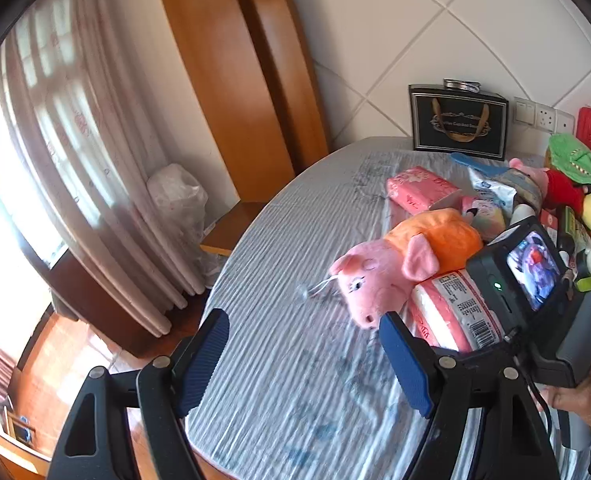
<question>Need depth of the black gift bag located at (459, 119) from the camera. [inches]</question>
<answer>17.9 inches</answer>
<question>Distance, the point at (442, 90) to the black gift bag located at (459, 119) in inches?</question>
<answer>3.4 inches</answer>
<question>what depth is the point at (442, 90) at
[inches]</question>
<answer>17.2 inches</answer>
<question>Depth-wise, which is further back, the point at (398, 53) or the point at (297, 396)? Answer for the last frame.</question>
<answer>the point at (398, 53)</answer>
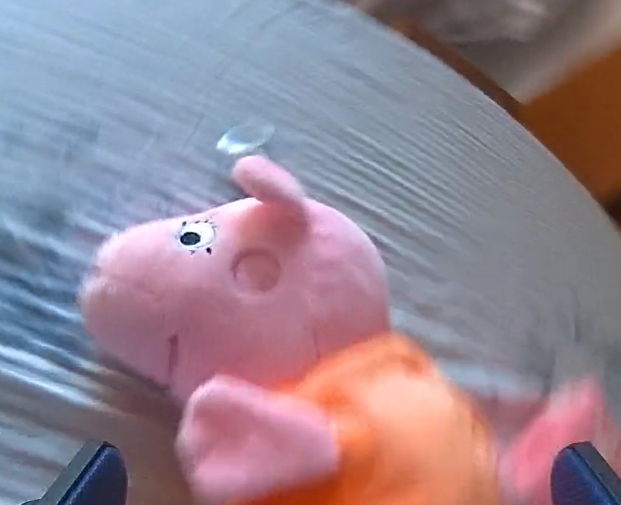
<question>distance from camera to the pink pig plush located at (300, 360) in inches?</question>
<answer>6.9 inches</answer>
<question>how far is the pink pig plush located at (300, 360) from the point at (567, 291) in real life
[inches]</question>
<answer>12.1 inches</answer>
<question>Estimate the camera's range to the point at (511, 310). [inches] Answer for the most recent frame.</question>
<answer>13.3 inches</answer>
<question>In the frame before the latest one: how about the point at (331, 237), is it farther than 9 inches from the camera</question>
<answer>yes</answer>
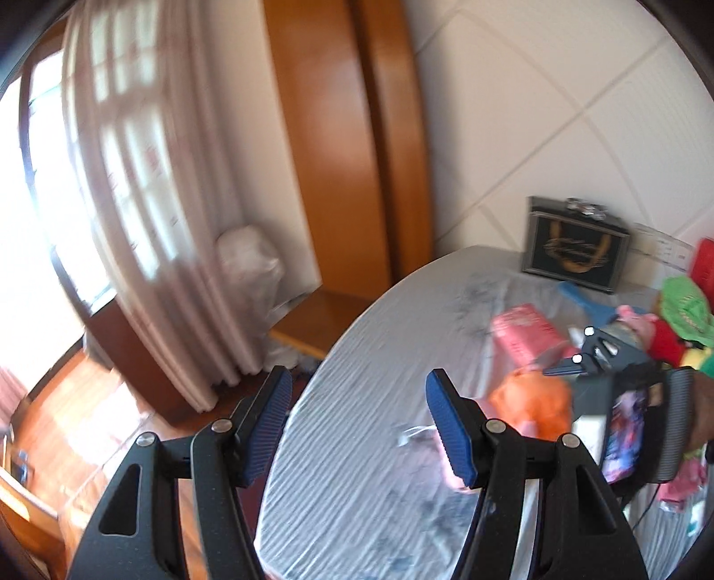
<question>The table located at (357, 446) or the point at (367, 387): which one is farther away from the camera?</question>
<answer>the point at (367, 387)</answer>
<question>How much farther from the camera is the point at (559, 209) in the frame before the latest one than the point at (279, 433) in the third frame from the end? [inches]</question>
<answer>8.7 inches</answer>
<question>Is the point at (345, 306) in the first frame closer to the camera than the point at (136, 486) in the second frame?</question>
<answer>no</answer>
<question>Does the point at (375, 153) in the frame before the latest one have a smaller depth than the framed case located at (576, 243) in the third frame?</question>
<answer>yes</answer>
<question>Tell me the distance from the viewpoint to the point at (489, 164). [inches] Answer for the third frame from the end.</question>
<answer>18.3 inches</answer>
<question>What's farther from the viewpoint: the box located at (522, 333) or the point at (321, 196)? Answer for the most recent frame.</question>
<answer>the point at (321, 196)</answer>
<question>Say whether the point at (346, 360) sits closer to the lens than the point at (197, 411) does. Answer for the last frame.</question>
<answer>yes</answer>
